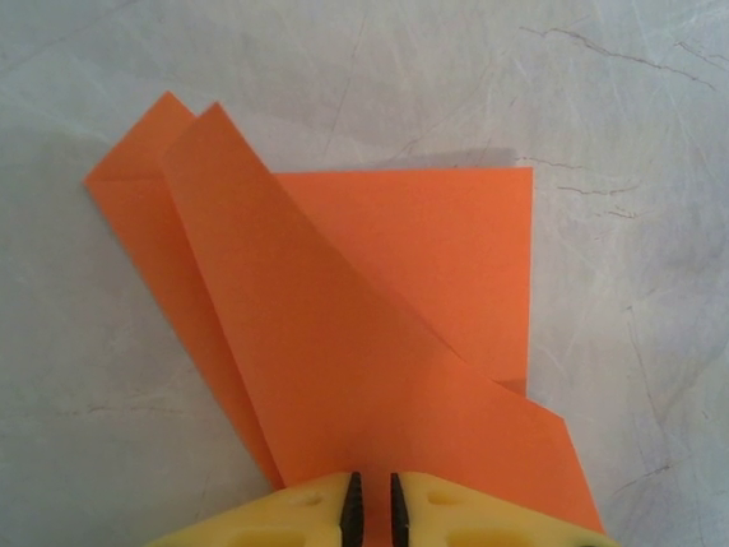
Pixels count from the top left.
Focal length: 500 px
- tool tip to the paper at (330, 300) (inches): 1.6
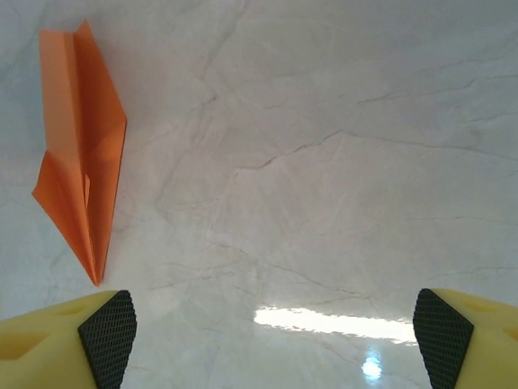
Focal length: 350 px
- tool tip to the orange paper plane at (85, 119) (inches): 9.8
